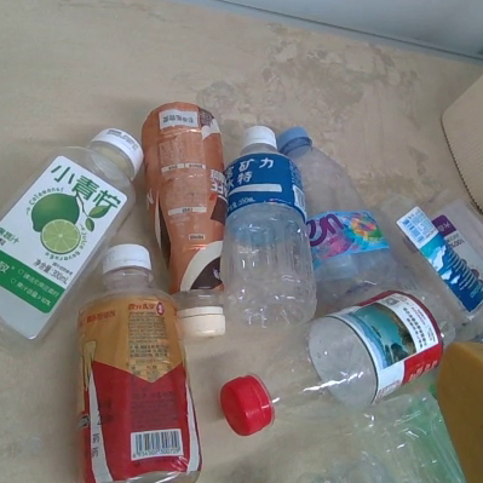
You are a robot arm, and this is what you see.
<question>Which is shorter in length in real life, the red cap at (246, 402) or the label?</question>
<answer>the red cap</answer>
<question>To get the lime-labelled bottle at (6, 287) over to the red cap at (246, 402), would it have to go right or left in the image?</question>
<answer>right</answer>
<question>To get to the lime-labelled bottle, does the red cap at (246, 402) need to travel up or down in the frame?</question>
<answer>up</answer>
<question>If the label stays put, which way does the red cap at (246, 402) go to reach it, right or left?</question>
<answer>left</answer>
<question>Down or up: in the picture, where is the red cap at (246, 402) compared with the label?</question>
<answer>down</answer>
